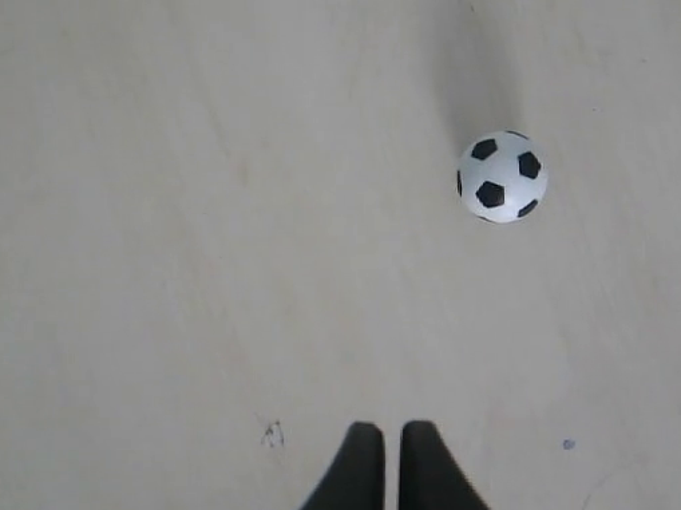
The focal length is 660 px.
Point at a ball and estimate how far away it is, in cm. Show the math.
Location: (502, 177)
Opposite edges: (487, 136), (515, 219)
Size in pixels = sqrt((515 - 487)^2 + (219 - 136)^2) = 88 px
Physical size: about 3.4 cm
Depth = focal length * physical size / size in pixels = 660 * 3.4 / 88 = 25.5 cm
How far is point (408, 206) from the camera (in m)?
0.284
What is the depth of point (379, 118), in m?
0.284
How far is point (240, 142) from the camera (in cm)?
28.9
